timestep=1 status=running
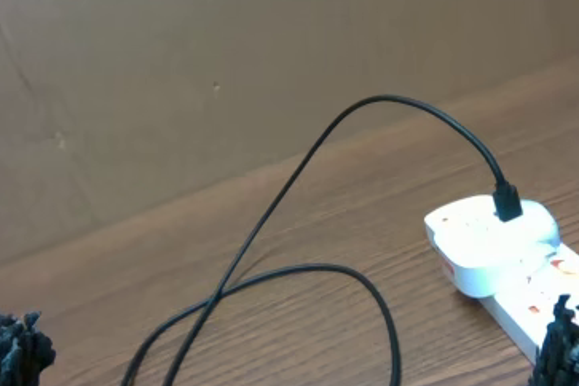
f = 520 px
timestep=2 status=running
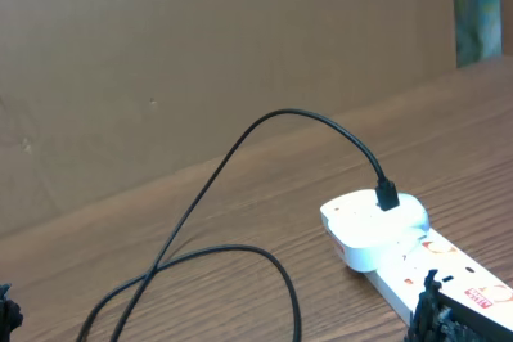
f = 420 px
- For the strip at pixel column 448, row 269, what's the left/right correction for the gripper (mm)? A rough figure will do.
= right 161
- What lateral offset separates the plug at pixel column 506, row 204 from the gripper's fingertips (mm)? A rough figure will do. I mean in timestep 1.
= right 126
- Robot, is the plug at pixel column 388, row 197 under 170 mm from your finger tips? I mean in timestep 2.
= No.
